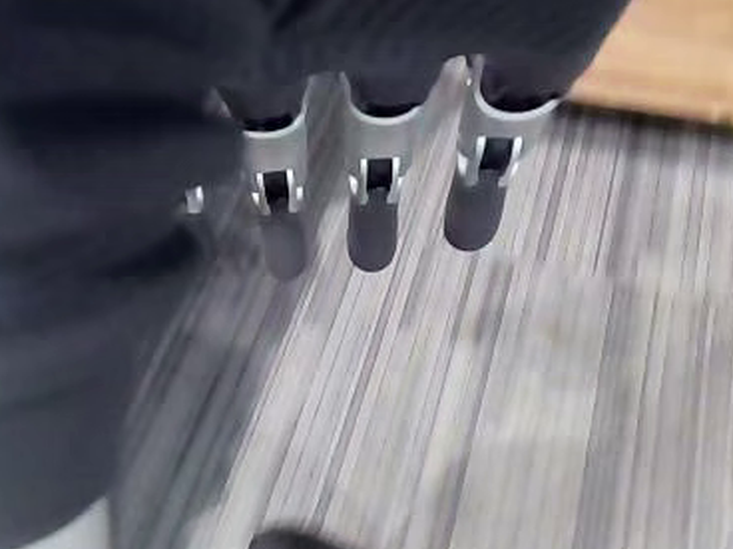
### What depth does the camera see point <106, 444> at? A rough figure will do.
I'd estimate 9cm.

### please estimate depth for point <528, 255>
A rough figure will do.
About 78cm from the camera.

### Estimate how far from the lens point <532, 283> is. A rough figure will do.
About 77cm.

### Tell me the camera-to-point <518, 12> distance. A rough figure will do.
8cm or so.

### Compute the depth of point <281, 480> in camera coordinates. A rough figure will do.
Depth: 64cm.

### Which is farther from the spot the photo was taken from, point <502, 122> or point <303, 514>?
The farther one is point <303, 514>.

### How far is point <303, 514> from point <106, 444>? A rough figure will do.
Just about 58cm.

